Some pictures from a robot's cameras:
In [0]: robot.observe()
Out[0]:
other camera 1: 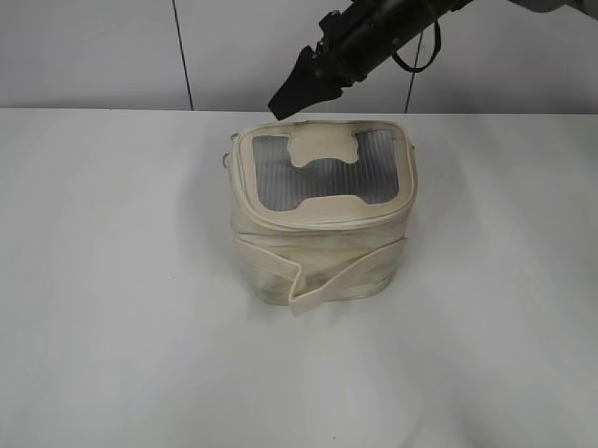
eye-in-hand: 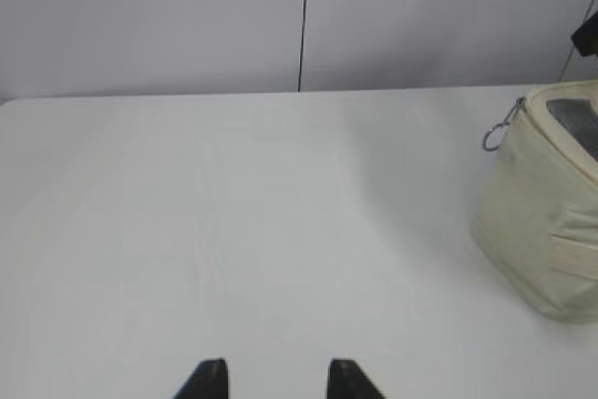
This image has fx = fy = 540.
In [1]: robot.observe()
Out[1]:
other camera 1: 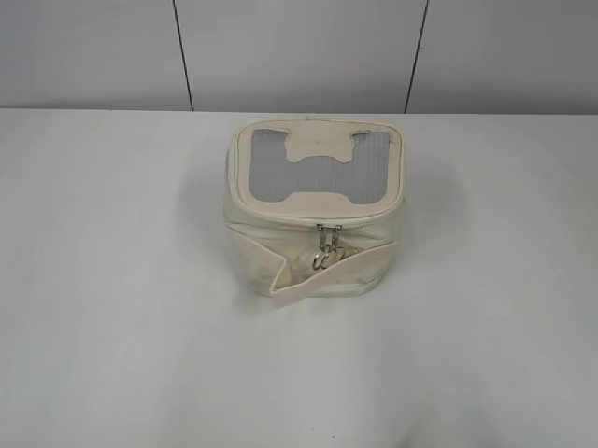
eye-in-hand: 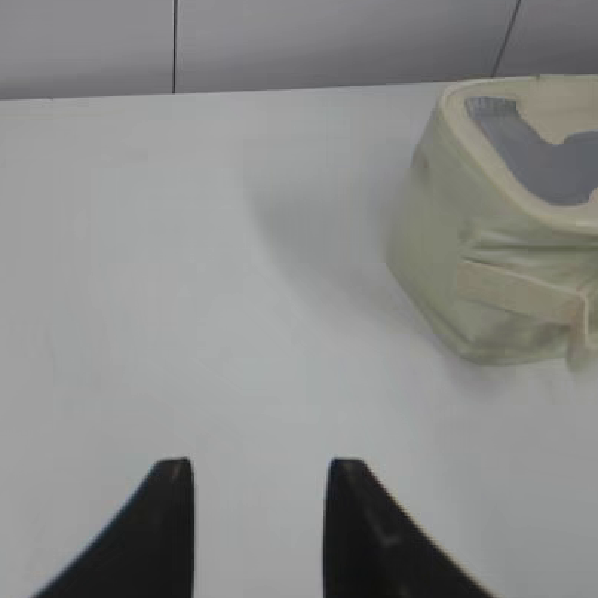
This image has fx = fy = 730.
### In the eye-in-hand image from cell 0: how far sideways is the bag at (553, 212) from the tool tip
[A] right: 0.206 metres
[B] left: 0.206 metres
A

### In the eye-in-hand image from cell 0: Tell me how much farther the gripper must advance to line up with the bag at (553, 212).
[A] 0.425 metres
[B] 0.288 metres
B

